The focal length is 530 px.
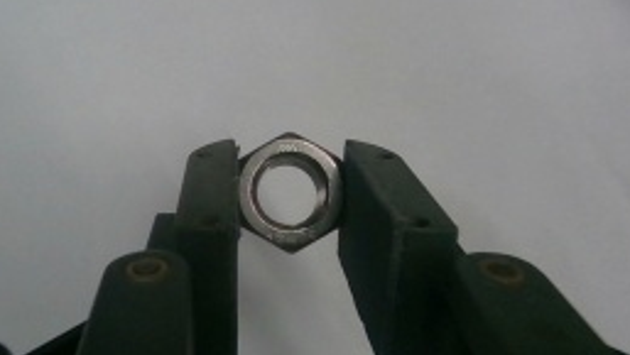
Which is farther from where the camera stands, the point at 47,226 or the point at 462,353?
the point at 47,226

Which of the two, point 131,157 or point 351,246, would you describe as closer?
point 351,246

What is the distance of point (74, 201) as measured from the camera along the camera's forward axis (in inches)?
5.38

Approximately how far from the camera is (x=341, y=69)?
0.156 meters

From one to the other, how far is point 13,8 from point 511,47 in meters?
0.148

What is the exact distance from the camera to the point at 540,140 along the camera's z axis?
16.1cm

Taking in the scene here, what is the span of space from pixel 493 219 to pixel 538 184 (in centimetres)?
1.7

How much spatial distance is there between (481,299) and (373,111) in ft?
0.304

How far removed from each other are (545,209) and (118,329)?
0.425 ft

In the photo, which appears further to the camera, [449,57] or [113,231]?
[449,57]

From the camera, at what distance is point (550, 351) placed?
0.061 meters

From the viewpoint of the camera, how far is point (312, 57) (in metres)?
0.156

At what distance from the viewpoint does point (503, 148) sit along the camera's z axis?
159mm

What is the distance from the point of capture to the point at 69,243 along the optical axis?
0.440ft

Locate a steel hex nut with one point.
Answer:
(288, 192)

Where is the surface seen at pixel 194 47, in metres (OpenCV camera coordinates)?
(-0.035, -0.038, 0.151)

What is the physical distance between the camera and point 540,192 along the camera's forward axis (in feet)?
0.516

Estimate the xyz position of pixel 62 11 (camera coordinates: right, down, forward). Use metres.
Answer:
(-0.074, -0.049, 0.147)
